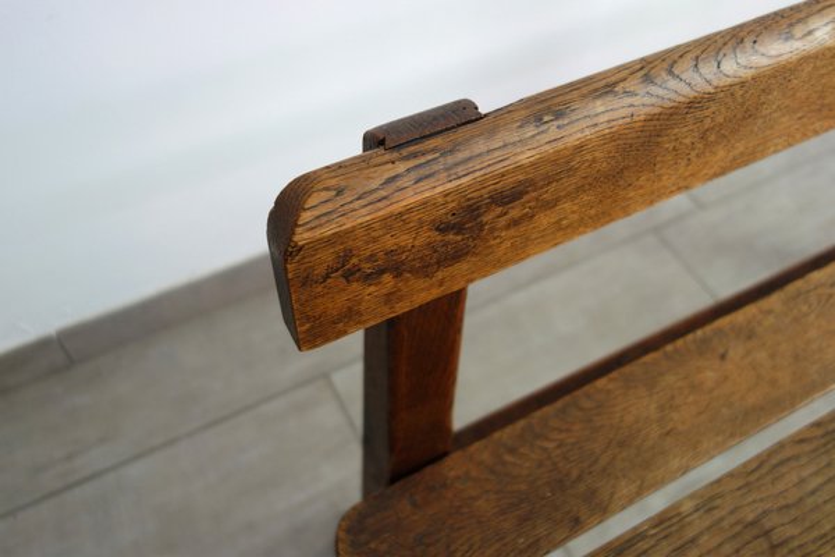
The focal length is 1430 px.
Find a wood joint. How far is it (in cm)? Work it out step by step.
Position in the image: (420, 124)
Opposite edges: (362, 144), (478, 107)
Size in the image = sqrt((478 - 362)^2 + (144 - 107)^2) = 122 px
Real size: about 5.5 cm
Depth = focal length * real size / size in the image = 1430 * 5.5 / 122 = 64.5 cm
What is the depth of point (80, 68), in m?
0.89
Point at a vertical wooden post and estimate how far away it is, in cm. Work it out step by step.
Position in the image: (412, 350)
Opposite edges: (395, 481), (432, 110)
Size in the image = sqrt((432 - 395)^2 + (481 - 110)^2) = 373 px
Real size: about 20.0 cm
Depth = focal length * real size / size in the image = 1430 * 20.0 / 373 = 76.7 cm
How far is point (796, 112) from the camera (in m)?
0.73
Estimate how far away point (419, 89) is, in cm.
103.4
